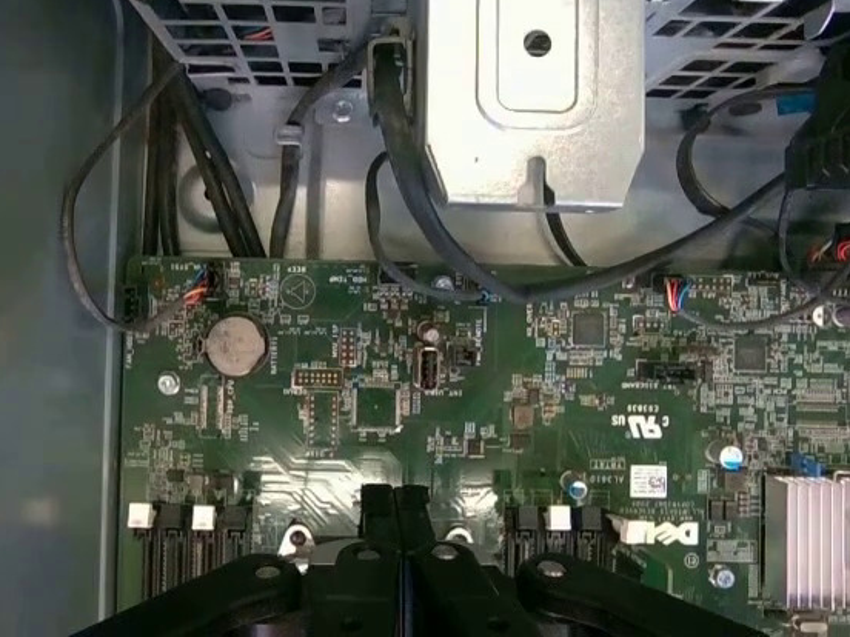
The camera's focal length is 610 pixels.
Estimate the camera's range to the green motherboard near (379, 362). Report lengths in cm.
Its depth is about 21.3 centimetres.
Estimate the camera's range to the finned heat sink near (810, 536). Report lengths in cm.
Its depth is about 20.3 centimetres.
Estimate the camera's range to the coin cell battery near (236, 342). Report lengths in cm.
Its depth is about 20.6 centimetres.
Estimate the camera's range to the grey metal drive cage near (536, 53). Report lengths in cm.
Its depth is about 13.4 centimetres.
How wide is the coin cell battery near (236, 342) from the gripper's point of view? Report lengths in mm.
Somewhere near 22 millimetres.
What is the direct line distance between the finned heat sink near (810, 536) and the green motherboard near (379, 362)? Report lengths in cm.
Best guess: 15.6 centimetres.
